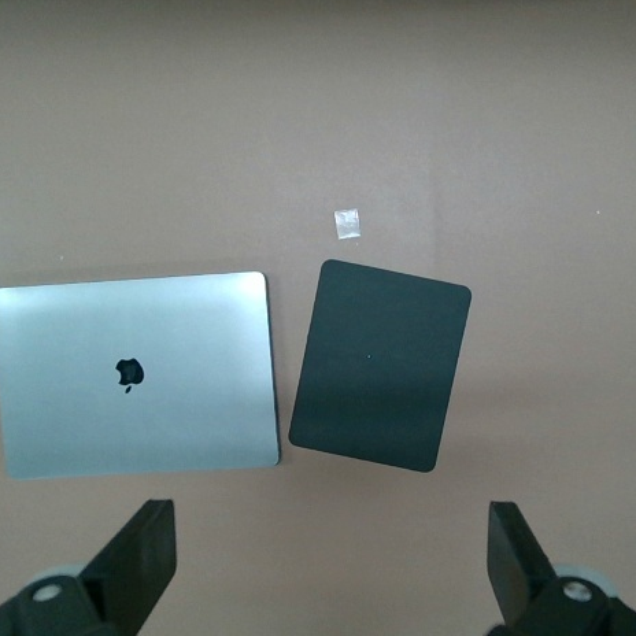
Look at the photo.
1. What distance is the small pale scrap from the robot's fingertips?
Approx. 43.1 centimeters.
